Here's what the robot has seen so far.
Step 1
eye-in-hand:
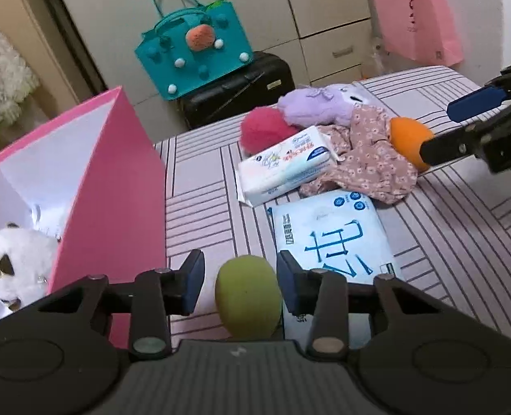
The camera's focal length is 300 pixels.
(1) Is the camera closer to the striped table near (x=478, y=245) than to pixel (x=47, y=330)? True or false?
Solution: false
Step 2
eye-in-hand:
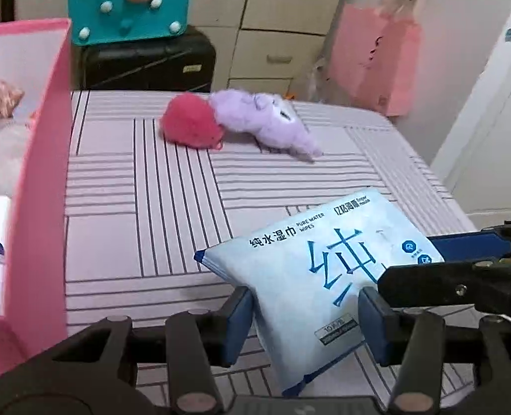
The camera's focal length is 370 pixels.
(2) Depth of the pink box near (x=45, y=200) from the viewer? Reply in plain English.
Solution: In camera coordinates, the pink box near (x=45, y=200) has a depth of 7.2 inches.
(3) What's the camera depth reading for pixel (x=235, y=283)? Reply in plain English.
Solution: Seen from the camera, pixel (x=235, y=283) lies at a depth of 6.5 inches.
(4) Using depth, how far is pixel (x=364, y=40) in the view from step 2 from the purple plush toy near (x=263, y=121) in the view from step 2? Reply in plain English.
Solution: Taking depth into account, pixel (x=364, y=40) in the view from step 2 and the purple plush toy near (x=263, y=121) in the view from step 2 are 31.1 inches apart.
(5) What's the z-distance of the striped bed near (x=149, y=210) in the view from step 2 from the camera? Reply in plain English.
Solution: Judging by eye, the striped bed near (x=149, y=210) in the view from step 2 is 11.2 inches from the camera.
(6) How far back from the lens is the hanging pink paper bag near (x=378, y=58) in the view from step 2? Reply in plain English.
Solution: The hanging pink paper bag near (x=378, y=58) in the view from step 2 appears at a camera distance of 36.2 inches.
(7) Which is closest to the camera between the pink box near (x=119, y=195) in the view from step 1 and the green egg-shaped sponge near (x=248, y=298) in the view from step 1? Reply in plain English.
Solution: Depth-wise, of the pink box near (x=119, y=195) in the view from step 1 and the green egg-shaped sponge near (x=248, y=298) in the view from step 1, the nearer is the green egg-shaped sponge.
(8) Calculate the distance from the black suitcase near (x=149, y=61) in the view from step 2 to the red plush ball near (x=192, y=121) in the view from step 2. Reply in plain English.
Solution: The distance from the black suitcase near (x=149, y=61) in the view from step 2 to the red plush ball near (x=192, y=121) in the view from step 2 is 24.1 inches.
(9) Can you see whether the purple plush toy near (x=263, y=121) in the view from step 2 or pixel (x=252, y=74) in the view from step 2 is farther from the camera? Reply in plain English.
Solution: When the purple plush toy near (x=263, y=121) in the view from step 2 and pixel (x=252, y=74) in the view from step 2 are compared by camera distance, the farther is pixel (x=252, y=74) in the view from step 2.
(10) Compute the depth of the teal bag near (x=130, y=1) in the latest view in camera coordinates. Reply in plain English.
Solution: The range from the camera to the teal bag near (x=130, y=1) in the latest view is 28.9 inches.
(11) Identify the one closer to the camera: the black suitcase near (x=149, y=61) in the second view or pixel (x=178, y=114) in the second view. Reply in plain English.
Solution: The black suitcase near (x=149, y=61) in the second view and pixel (x=178, y=114) in the second view differ in depth, and the closer of them is pixel (x=178, y=114) in the second view.
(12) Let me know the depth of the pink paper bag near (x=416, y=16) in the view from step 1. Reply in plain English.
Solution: Measured from the camera, the pink paper bag near (x=416, y=16) in the view from step 1 is 26.5 inches away.
